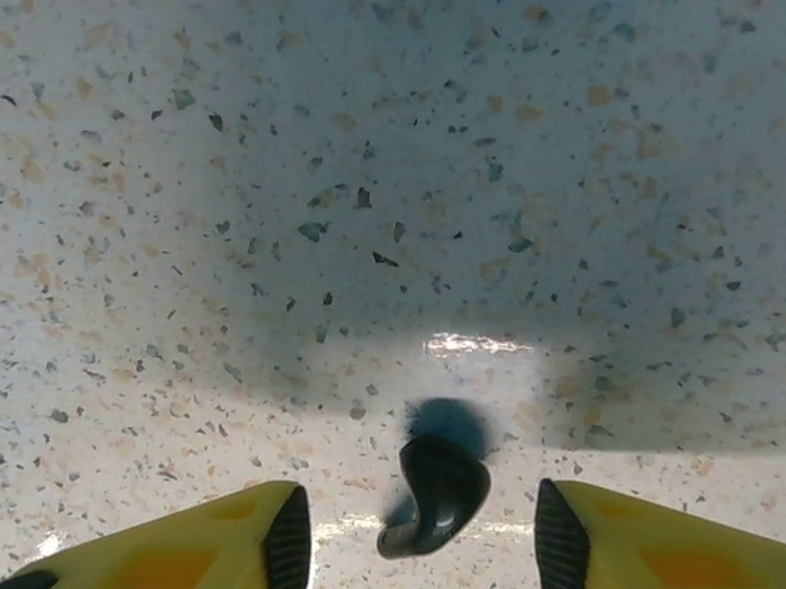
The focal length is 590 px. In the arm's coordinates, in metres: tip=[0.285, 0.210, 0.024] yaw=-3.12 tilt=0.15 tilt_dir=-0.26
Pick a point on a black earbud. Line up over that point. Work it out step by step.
Black earbud: at (450, 481)
Where the gripper would land: (428, 480)
Gap right in the picture ~ 0.004 m
Gap up in the picture ~ 0.001 m
Picture right, in the arm's axes = (cos(yaw), sin(yaw)) = (cos(-3.12), sin(-3.12)) = (-1.000, -0.022)
Picture up, in the arm's axes = (-sin(yaw), cos(yaw)) = (0.022, -1.000)
Move = gap right * picture right + gap up * picture up = 0.004 * (-1.000, -0.022) + 0.001 * (0.022, -1.000) = (-0.004, -0.001) m
Target = tip + move = (0.285, 0.210) + (-0.004, -0.001) = (0.281, 0.209) m
Length of the move = sqrt((-0.004)**2 + (-0.001)**2) = 0.004 m
Lined up before moving (within 0.02 m)? 0.004 < 0.02, so yes
